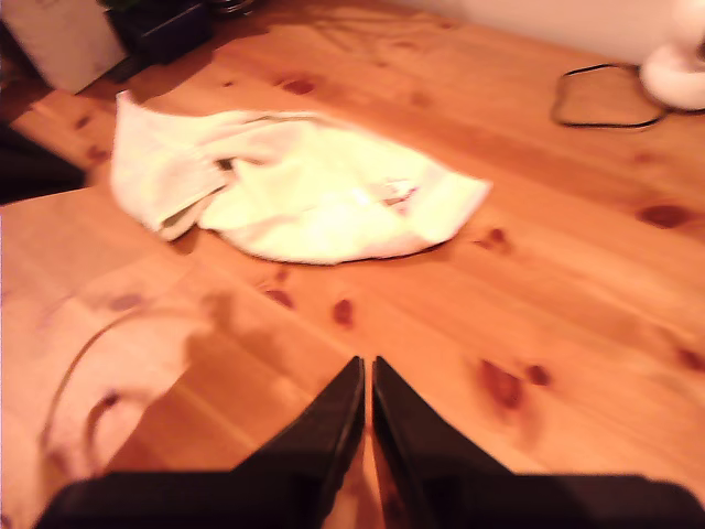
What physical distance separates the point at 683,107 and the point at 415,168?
0.895 feet

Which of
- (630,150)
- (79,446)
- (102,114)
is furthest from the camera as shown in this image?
(102,114)

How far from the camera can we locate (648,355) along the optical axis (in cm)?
35.2

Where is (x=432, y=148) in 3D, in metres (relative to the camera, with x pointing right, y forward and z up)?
(0.074, 0.509, 0.118)

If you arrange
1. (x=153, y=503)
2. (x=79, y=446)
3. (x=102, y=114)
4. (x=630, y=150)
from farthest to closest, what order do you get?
(x=102, y=114), (x=630, y=150), (x=79, y=446), (x=153, y=503)

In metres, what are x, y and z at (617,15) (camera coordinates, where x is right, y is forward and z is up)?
(0.280, 0.545, 0.270)

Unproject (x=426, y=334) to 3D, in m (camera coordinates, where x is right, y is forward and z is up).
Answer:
(0.051, 0.381, -0.053)

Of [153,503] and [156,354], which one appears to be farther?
[156,354]

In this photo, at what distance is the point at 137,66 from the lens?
2.177 feet

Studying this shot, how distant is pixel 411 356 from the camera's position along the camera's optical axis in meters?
0.372

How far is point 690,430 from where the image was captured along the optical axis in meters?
0.319

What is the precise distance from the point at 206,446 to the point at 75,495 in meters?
0.320

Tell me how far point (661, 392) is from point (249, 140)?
415 millimetres

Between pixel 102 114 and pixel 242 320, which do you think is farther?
pixel 102 114

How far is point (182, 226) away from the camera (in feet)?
1.531

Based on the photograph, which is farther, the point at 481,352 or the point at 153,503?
the point at 481,352

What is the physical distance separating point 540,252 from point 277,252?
222 mm

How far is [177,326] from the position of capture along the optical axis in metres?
0.412

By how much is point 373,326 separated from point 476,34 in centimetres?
43.1

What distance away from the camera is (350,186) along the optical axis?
47.1 centimetres

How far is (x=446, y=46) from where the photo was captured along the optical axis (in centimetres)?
61.7

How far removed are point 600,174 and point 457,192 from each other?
0.132 metres

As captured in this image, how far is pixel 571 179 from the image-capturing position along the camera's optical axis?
0.462 m
